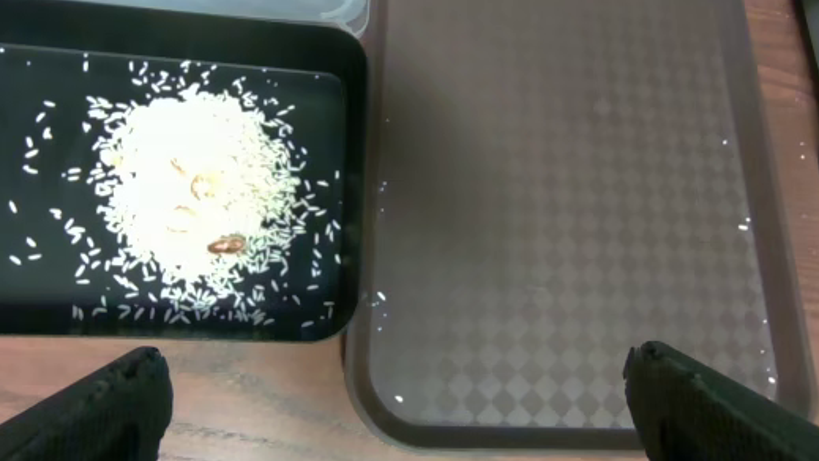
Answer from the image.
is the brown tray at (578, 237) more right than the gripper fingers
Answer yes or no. Yes.
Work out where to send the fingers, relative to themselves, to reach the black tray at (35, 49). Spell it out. Twenty-three centimetres to the left, then one centimetre up, then twenty-six centimetres forward.
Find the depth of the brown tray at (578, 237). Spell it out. Thirty-four centimetres.
